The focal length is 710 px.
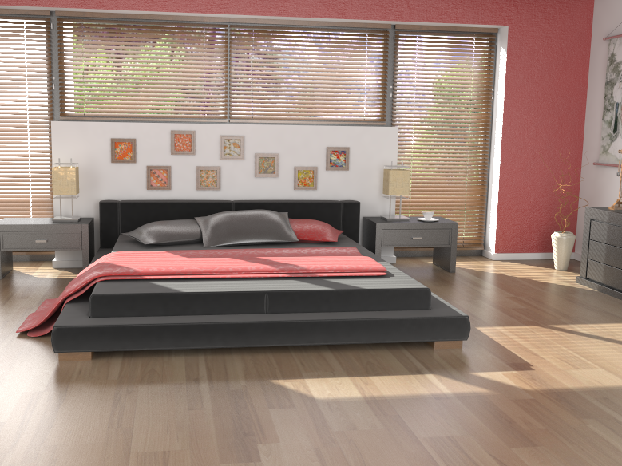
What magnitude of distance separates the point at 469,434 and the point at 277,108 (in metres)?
4.06

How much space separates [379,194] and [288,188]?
2.65ft

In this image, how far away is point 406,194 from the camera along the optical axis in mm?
5954

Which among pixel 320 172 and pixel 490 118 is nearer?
pixel 320 172

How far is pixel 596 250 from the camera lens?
5479 mm

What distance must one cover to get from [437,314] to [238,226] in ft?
6.20

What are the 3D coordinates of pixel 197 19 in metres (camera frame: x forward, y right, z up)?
(5.95, -0.96, 1.81)

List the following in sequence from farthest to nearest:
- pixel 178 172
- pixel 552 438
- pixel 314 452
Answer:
pixel 178 172 → pixel 552 438 → pixel 314 452

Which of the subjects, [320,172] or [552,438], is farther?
[320,172]

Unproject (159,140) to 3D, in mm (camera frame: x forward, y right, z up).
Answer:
(5791, -1252, 761)

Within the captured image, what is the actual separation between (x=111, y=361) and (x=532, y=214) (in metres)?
4.44

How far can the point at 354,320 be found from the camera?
3.75 m

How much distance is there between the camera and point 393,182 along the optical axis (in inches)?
233

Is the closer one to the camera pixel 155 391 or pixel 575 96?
pixel 155 391

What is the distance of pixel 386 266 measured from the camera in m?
4.57

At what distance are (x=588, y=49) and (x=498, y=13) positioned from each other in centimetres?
92

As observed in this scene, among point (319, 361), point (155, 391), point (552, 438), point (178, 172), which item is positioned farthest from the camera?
point (178, 172)

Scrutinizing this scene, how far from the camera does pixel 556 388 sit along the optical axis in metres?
3.34

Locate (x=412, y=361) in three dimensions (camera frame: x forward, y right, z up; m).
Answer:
(3.67, 0.52, -0.66)

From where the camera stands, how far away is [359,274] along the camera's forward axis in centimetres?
418

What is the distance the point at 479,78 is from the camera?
6.54 meters

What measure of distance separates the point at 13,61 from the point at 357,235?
3199 mm

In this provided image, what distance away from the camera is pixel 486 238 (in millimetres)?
6780
